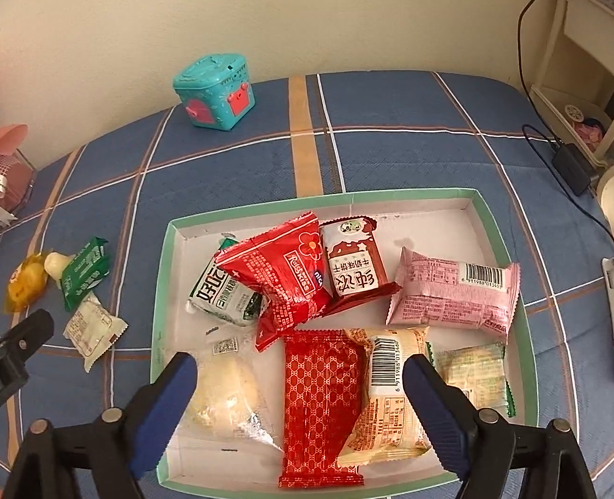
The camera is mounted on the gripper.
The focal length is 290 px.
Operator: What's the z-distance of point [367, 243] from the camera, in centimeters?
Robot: roughly 22.0 cm
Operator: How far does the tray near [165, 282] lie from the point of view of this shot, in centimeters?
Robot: roughly 22.7 cm
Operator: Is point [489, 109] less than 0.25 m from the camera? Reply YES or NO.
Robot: NO
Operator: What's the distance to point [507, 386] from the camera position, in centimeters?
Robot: roughly 16.2 cm
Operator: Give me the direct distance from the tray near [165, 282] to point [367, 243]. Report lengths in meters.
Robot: roughly 0.171 m
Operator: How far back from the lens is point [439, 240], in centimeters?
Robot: roughly 24.4 cm
